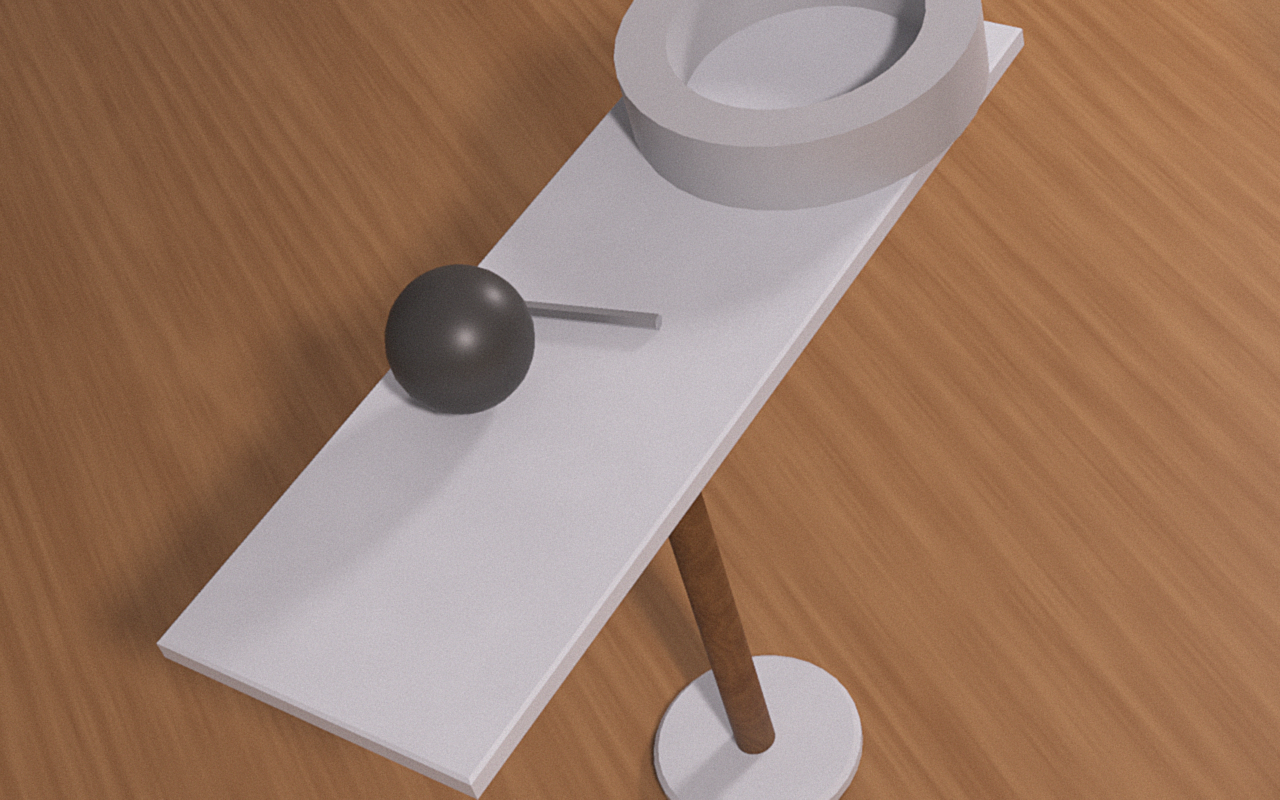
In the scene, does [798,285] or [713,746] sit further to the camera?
[713,746]

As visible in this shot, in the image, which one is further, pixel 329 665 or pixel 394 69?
pixel 394 69

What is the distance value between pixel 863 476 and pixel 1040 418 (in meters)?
0.07

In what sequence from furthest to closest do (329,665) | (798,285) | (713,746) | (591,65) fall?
(591,65), (713,746), (798,285), (329,665)

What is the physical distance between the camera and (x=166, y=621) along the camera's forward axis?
2.867 feet

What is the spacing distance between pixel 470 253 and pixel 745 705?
1.017 feet

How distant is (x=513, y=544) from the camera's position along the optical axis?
0.57 meters

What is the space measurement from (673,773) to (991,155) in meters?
0.33

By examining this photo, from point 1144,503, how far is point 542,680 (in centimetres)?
34.0

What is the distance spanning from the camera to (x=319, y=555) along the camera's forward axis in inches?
22.94

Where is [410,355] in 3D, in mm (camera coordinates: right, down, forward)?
(-59, -11, 581)

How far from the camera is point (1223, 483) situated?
808 mm

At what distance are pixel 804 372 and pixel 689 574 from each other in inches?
8.36

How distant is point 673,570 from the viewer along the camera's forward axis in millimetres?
836

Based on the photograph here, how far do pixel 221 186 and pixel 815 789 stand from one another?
0.46m

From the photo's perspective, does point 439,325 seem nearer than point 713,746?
Yes

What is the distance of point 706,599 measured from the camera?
70.2cm

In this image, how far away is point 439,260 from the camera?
0.98m

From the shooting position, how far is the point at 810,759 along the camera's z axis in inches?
29.79

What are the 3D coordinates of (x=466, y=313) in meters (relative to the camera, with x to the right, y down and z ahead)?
(-0.044, -0.022, 0.578)

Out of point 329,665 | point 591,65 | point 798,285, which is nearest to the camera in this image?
point 329,665

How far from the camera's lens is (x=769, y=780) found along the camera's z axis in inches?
29.71

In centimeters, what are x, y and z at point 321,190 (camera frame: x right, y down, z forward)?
(-14.6, -9.6, 103.5)
